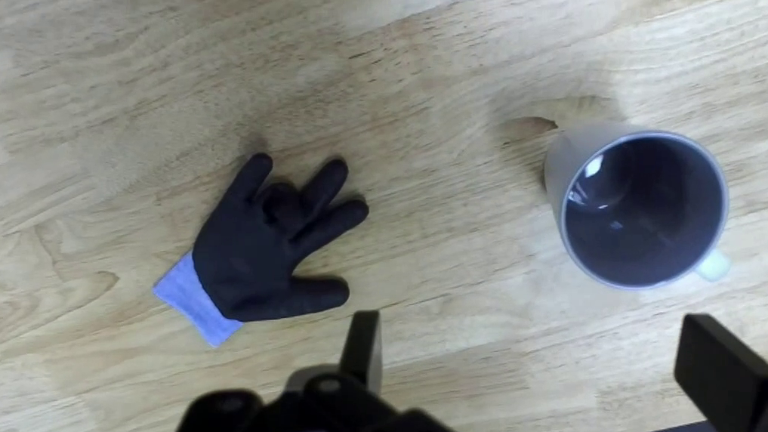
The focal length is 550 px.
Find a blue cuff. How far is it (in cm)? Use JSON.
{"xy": [179, 288], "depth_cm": 45.4}
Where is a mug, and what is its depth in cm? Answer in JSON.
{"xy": [632, 177], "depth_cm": 39.1}
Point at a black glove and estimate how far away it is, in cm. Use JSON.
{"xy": [272, 224], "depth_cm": 41.7}
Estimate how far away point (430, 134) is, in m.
0.40
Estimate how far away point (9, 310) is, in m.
0.48
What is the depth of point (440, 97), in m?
0.39
